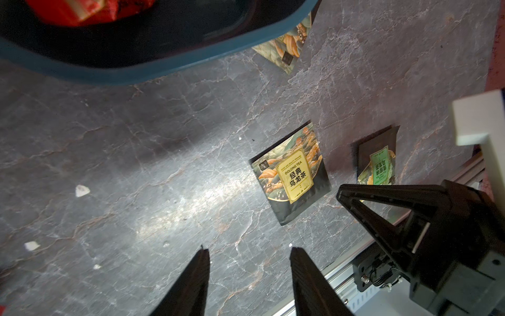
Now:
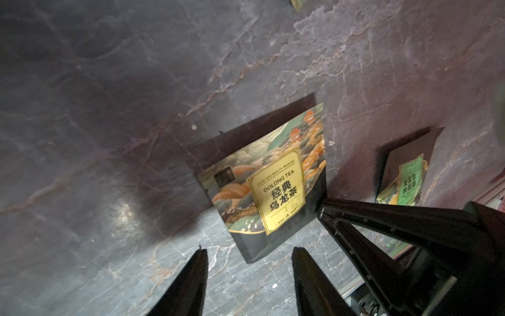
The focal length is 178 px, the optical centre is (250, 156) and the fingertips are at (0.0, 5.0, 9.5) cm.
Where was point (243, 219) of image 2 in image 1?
[275, 191]
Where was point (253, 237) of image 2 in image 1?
[282, 204]
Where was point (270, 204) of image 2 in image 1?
[290, 182]
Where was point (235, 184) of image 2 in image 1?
[269, 169]
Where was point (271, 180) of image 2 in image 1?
[288, 167]
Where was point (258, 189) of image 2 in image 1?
[282, 172]
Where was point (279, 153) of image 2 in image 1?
[291, 151]
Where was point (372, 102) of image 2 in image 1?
[341, 115]
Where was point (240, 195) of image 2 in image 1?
[272, 175]
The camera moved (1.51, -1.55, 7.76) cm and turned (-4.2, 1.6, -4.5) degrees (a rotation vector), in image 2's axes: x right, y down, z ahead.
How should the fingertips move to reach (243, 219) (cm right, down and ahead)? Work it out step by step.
Same point in image 1: (275, 191)
Lens distortion: small
With the camera's turn undone = (275, 191) rotated by (4.2, -1.6, 4.5) degrees = (267, 179)
Shift in y = 179 - 219 = -40 px
Pixels from centre = 179 - 156 = 23 px
Depth = (focal length * move down - pixels from centre * move ahead) / shift = (178 * (-1.55) - 23 * 7.76) / (-40) = (-275.9 - 178.48) / (-40) = -454.38 / (-40) = 11.4 cm
Right of the camera: about -0.4 cm
Down from the camera: about 3.7 cm
Offset = (right, down, depth) - fingertips = (-0.4, 3.7, 11.4) - (0.0, 5.0, 9.5) = (-0.4, -1.3, 1.9) cm
Between the fingers? no
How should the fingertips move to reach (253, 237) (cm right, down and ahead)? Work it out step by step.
Same point in image 1: (282, 204)
Lens distortion: small
With the camera's turn undone = (282, 204) rotated by (4.2, -1.6, 4.5) degrees = (273, 192)
Shift in y = 192 - 237 = -45 px
Pixels from centre = 192 - 156 = 36 px
Depth = (focal length * move down - pixels from centre * move ahead) / shift = (178 * (-1.55) - 36 * 7.76) / (-45) = (-275.9 - 279.36) / (-45) = -555.26 / (-45) = 12.3 cm
Right of the camera: about 0.2 cm
Down from the camera: about 5.3 cm
Offset = (right, down, depth) - fingertips = (0.2, 5.3, 12.3) - (0.0, 5.0, 9.5) = (0.2, 0.3, 2.8) cm
Between the fingers? no
